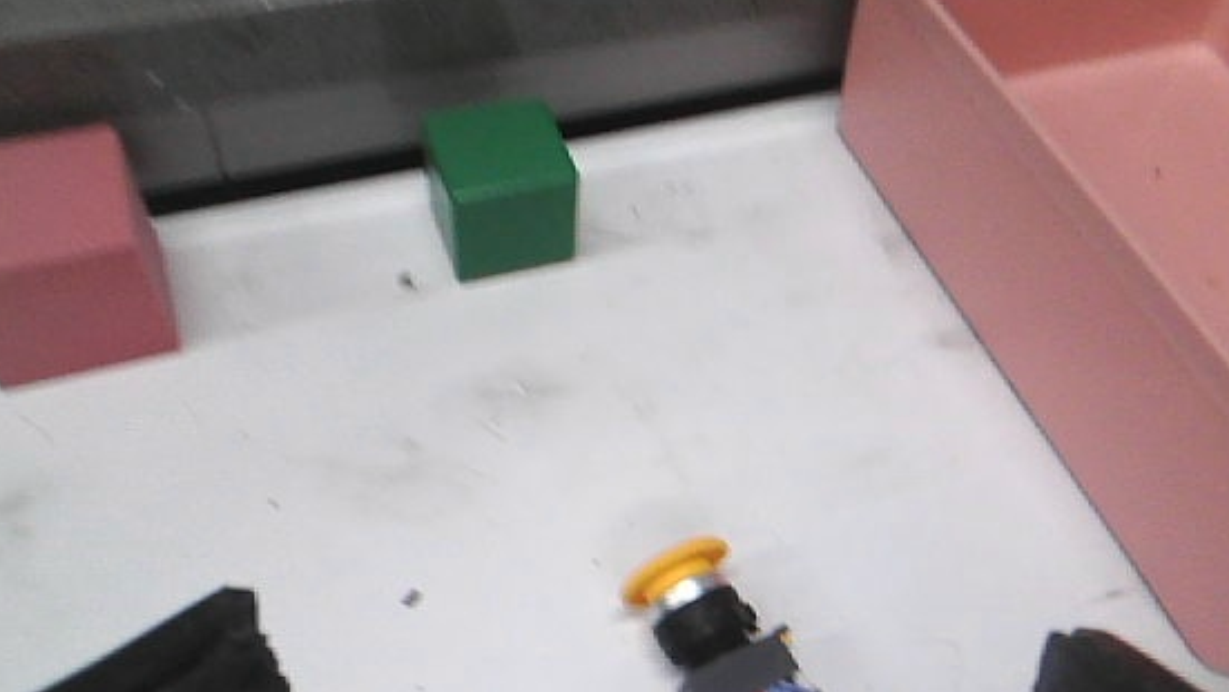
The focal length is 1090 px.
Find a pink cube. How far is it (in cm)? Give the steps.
Position in the image: (65, 284)
Endpoints: (28, 136), (79, 370)
Span in pixels = √((79 − 28)² + (370 − 136)²) = 239 px
True span ≈ 8.0 cm
Depth = focal length × true span ÷ span in pixels = 1090 × 8.0 ÷ 239 = 36.5 cm
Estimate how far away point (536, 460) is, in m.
0.389
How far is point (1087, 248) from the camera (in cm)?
35.1
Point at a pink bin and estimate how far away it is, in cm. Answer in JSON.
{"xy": [1127, 146], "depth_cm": 51.1}
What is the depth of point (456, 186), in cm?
39.7
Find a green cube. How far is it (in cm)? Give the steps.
Position in the image: (496, 157)
Endpoints: (487, 103), (520, 269)
Span in pixels = √((520 − 487)² + (269 − 103)²) = 169 px
True span ≈ 6.3 cm
Depth = focal length × true span ÷ span in pixels = 1090 × 6.3 ÷ 169 = 40.6 cm
